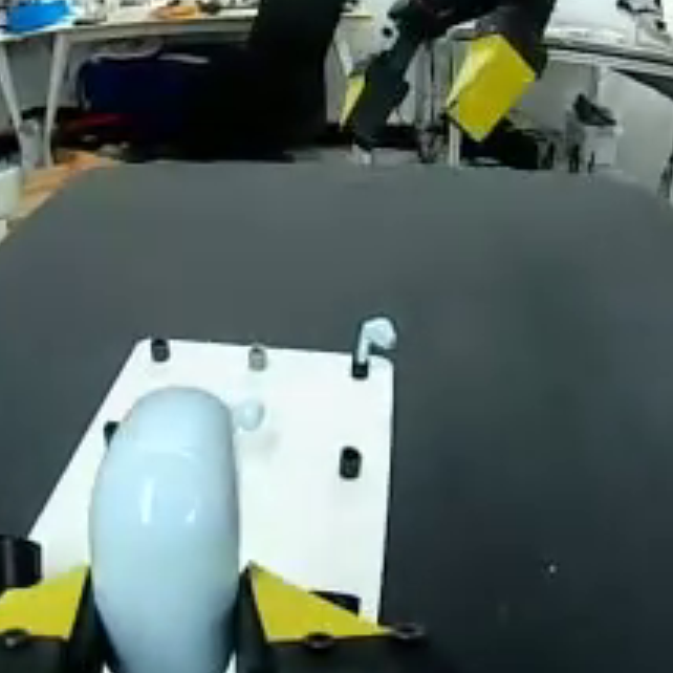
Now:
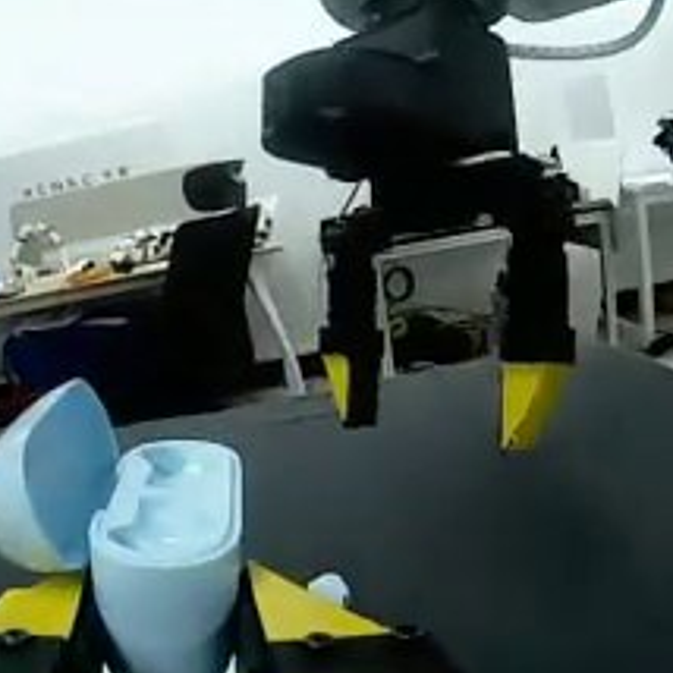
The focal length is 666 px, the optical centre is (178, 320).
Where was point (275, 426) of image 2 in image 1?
[338, 189]
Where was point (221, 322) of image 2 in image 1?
[300, 80]
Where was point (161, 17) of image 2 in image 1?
out of view
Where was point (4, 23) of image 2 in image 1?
out of view
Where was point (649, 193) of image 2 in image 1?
out of view
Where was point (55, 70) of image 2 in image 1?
out of view
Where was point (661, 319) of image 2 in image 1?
out of view
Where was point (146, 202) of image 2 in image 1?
out of view
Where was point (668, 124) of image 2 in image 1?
out of view
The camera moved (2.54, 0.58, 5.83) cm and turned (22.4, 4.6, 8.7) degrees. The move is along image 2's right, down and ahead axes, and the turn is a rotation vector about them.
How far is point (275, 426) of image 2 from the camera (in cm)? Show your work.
In image 1: (338, 189)
Lens distortion: small
With the camera's turn undone = (338, 189) rotated by (-22.4, -4.6, -8.7) degrees = (280, 433)
Disparity in y = 433 - 426 = 7 px, too small to triangulate
Depth ≈ 61.1 cm
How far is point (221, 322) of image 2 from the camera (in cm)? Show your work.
In image 1: (300, 80)
Lens distortion: too large to triangulate
Depth ≈ 219.2 cm
